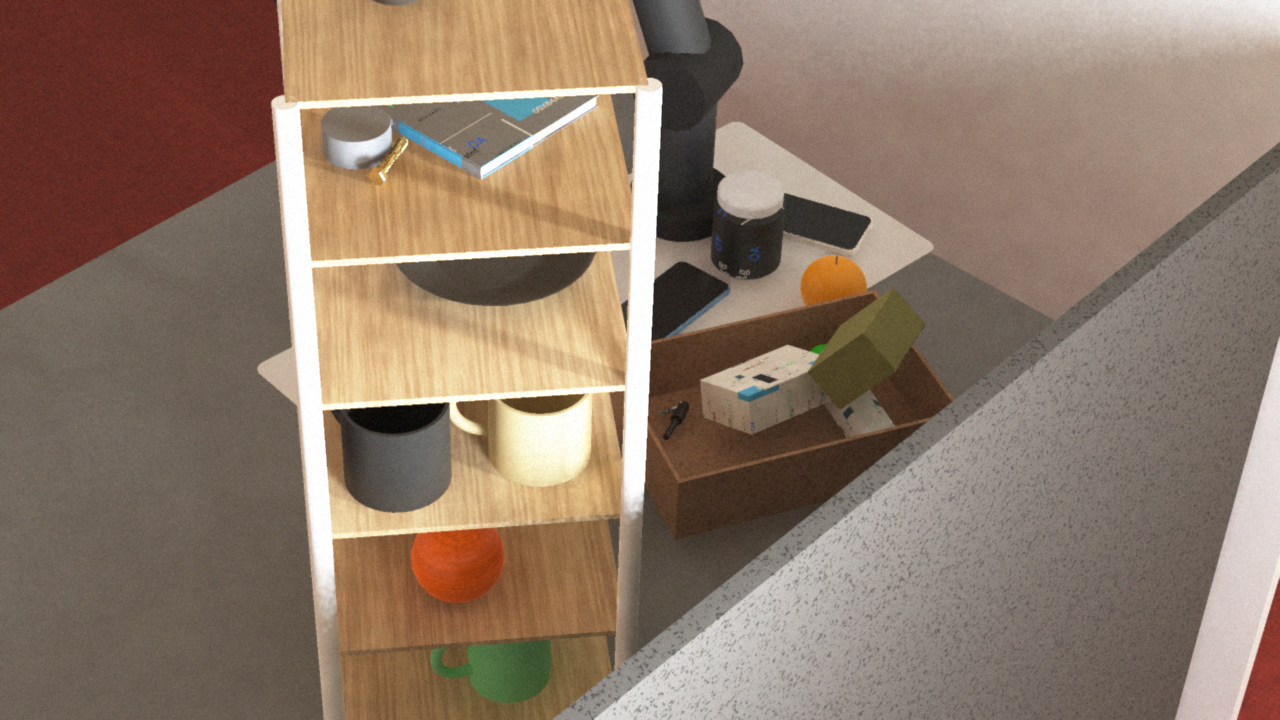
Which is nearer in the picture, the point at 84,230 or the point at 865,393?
the point at 865,393

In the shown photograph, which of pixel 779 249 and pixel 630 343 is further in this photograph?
pixel 779 249

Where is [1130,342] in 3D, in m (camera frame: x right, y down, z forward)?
(0.423, -0.015, 2.025)

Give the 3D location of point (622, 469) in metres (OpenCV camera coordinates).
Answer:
(-0.014, 0.086, 1.843)

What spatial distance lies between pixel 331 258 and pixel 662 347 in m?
0.73

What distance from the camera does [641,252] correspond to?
1694 mm

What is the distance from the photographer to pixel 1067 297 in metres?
2.76

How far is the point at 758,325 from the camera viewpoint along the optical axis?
94.15 inches

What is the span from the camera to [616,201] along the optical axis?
1737 mm

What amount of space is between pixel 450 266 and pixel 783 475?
50.0 centimetres

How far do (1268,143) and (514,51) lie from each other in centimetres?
110.5

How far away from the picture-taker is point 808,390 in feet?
7.61

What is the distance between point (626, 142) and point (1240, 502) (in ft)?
2.71

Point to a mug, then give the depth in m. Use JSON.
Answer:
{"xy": [396, 458], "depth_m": 1.831}

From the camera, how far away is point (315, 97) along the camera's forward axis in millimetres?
1587

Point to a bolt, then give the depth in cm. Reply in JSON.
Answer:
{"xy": [387, 162], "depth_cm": 174.8}

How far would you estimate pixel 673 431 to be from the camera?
236.1cm

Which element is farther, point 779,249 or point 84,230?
point 84,230

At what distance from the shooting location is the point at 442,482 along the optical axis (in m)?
1.88
